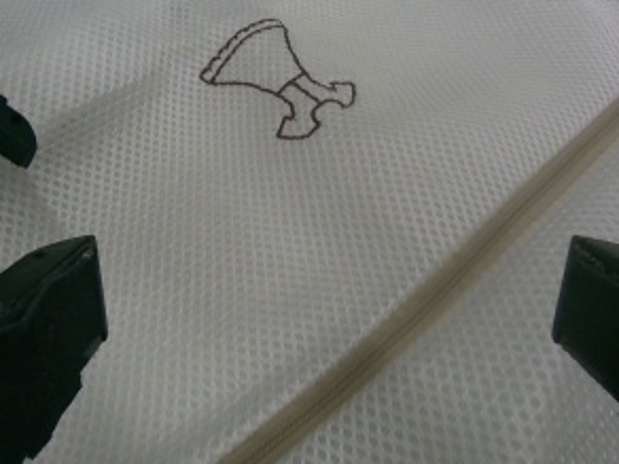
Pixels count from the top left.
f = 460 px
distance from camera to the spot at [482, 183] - 18.9 cm.
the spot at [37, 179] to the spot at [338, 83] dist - 13.9 cm.
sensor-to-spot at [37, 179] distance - 18.0 cm.
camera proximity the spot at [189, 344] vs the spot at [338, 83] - The spot at [189, 344].
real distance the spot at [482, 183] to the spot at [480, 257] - 3.6 cm.
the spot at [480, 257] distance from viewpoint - 17.0 cm.
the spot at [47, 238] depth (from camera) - 17.4 cm.
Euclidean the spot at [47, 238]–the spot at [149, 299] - 4.8 cm.
